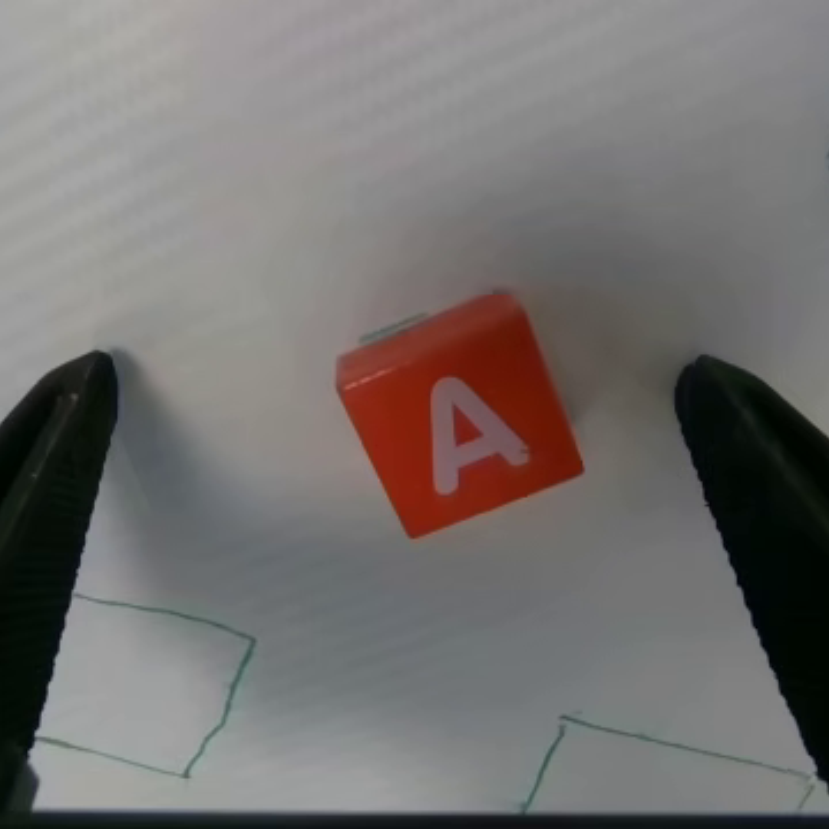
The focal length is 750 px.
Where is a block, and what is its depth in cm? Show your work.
Pixel: (445, 390)
Opposite edges: (420, 322), (492, 507)
Size in the image = sqrt((492 - 420)^2 + (507 - 322)^2) = 199 px
Actual size: about 3.1 cm
Distance = focal length * actual size / size in the image = 750 * 3.1 / 199 = 11.7 cm
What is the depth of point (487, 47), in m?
0.107
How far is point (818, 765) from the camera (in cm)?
8.6
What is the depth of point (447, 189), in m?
0.114
